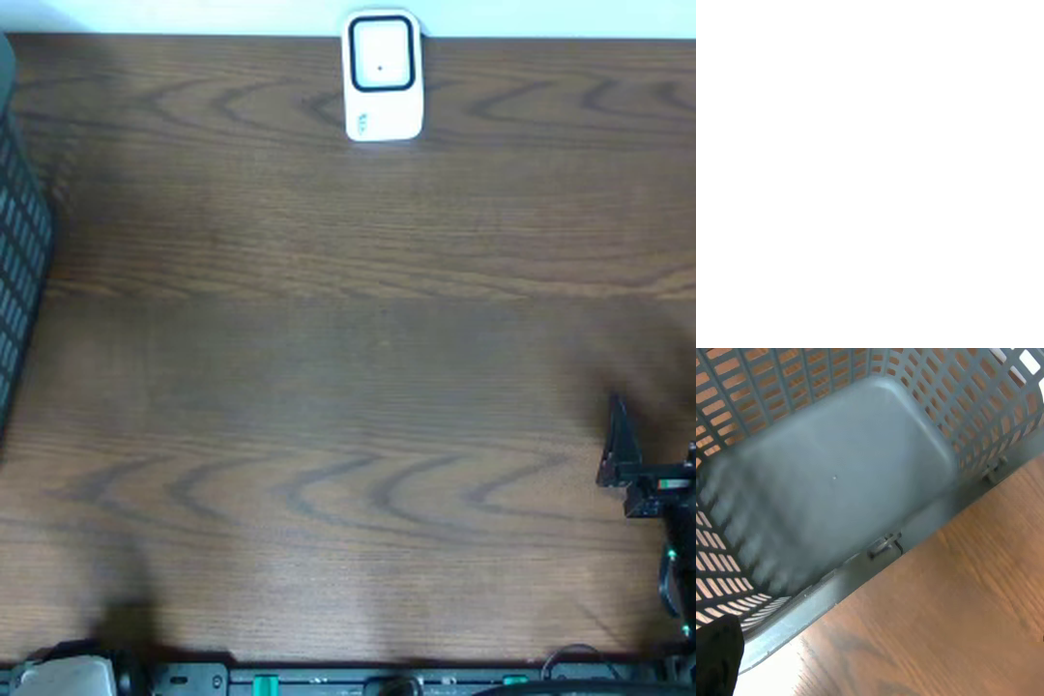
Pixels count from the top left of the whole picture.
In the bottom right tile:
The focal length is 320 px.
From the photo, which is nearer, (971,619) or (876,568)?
(876,568)

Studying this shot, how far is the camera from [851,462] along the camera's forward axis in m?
0.51

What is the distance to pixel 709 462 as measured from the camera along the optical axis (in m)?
0.48

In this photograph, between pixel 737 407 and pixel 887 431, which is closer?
pixel 737 407

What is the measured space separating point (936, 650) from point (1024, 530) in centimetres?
25.4

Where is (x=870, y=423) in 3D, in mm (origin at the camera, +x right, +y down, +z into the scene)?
(2, -166, 532)

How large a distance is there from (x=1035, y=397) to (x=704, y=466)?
17.89 inches

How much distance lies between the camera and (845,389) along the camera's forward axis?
0.54 meters

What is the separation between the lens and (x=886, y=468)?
0.52 m

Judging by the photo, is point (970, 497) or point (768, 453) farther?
point (768, 453)

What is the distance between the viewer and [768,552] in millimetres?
470

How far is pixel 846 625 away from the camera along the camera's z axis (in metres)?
0.47

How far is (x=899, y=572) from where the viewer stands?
0.49 metres

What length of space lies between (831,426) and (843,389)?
0.229 feet

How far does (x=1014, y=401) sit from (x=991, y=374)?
2.16 inches

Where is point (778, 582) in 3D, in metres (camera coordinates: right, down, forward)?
(-0.131, 0.087, 0.462)

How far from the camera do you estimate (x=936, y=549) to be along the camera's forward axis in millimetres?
506

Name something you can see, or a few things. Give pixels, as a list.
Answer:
- grey mesh basket (823,493)
